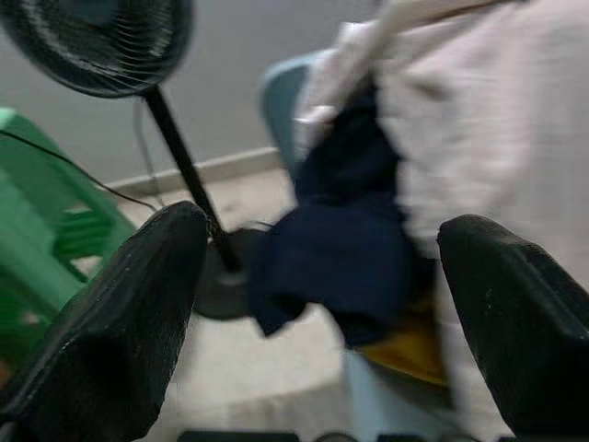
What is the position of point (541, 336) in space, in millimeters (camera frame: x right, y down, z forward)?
(42, 20, 63)

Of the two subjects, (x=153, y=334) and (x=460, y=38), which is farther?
(x=460, y=38)

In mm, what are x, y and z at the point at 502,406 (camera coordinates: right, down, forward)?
(41, 38, 75)

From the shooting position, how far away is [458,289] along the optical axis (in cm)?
9.3

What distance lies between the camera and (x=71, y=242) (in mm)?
849

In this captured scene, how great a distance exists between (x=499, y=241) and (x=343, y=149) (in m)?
0.193

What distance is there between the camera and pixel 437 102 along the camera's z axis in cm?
18.1

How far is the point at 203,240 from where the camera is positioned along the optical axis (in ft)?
0.336

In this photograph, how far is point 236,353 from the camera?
2.931 ft

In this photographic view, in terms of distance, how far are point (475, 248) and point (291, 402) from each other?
0.818 meters

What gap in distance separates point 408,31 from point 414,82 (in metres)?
0.031

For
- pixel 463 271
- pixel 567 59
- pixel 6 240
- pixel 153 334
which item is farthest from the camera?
pixel 6 240

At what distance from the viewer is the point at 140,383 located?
0.066 metres

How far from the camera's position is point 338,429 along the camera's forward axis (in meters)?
0.753

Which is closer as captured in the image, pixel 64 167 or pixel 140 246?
pixel 140 246

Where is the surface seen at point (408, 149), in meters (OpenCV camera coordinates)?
(0.060, -0.037, 0.200)

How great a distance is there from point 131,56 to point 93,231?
1.634 ft

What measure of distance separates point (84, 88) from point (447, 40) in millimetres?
520

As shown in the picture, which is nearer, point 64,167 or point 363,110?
point 363,110

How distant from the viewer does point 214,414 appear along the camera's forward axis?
0.810m

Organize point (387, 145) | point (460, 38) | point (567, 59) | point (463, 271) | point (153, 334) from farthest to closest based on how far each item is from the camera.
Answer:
point (387, 145)
point (460, 38)
point (567, 59)
point (463, 271)
point (153, 334)

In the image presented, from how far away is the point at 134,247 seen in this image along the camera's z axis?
0.073m

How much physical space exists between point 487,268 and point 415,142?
128 millimetres
